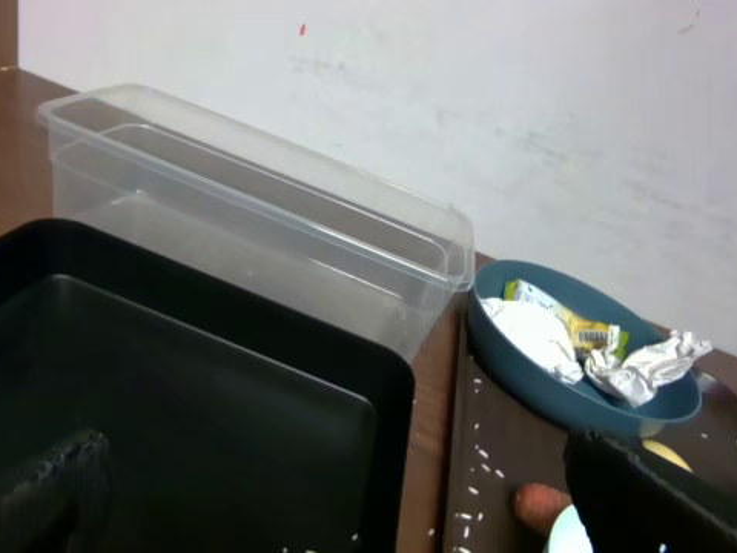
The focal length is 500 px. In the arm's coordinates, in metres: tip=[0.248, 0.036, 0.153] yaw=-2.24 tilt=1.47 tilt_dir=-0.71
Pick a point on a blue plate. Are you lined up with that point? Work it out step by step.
Blue plate: pixel (576, 406)
Spot straight below the gripper: below the image
Error right in the image ≈ 0.234 m
Error up in the image ≈ 0.198 m
Image right, in the arm's axes = (cos(yaw), sin(yaw)) = (cos(-2.24), sin(-2.24)) = (-0.620, -0.784)
Image up, in the arm's axes = (-sin(yaw), cos(yaw)) = (0.784, -0.620)
Move = error right * image right + error up * image up = 0.234 * (-0.620, -0.784) + 0.198 * (0.784, -0.620) = (0.010, -0.306) m
Target = tip + move = (0.248, 0.036) + (0.010, -0.306) = (0.258, -0.270) m
Distance to move = sqrt(0.010^2 + (-0.306)^2) = 0.306 m
Lined up (within 0.02 m)? 0.306 >= 0.02, so no
